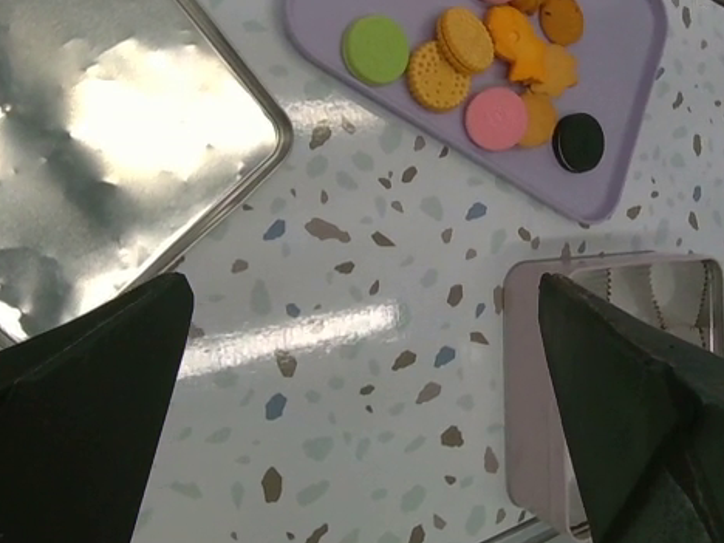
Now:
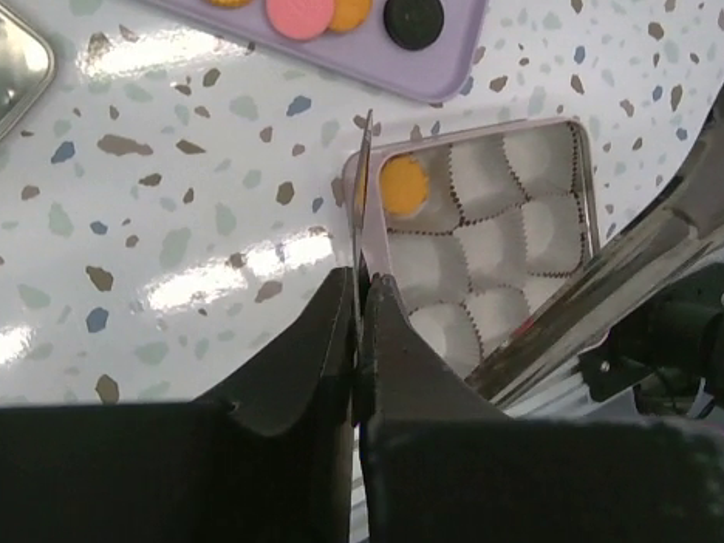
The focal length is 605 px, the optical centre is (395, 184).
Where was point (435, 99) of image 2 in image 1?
[586, 220]
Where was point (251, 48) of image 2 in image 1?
[444, 152]
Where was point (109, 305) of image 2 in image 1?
[288, 392]
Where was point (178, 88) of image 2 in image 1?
[381, 181]
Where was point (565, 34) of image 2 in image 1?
[687, 173]
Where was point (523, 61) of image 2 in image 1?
[654, 193]
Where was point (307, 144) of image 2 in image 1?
[478, 250]
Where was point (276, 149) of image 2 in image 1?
[453, 251]
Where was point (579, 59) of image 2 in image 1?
[696, 198]
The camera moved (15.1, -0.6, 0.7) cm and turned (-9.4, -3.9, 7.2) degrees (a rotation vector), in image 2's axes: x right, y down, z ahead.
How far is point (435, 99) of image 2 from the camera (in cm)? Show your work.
Match in image 1: (586, 220)
Lens distortion: small
Without the rotation = (586, 220) rotated by (9.4, 3.9, -7.2) degrees = (631, 93)
Disparity in x = 631 - 435 = 196 px
Pixels from centre = 631 - 395 = 236 px
Depth = (focal length * move right - pixels from centre * move ahead) / disparity = (605 * 15.1 - 236 * 0.7) / 196 = (9135.5 - 165.2) / 196 = 8970.3 / 196 = 45.8 cm
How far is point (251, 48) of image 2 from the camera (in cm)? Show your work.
Match in image 1: (444, 152)
Lens distortion: small
Without the rotation = (444, 152) rotated by (9.4, 3.9, -7.2) degrees = (476, 41)
Disparity in x = 476 - 251 = 225 px
Pixels from centre = 476 - 395 = 81 px
Depth = (focal length * move right - pixels from centre * move ahead) / disparity = (605 * 15.1 - 81 * 0.7) / 225 = (9135.5 - 56.7) / 225 = 9078.8 / 225 = 40.4 cm
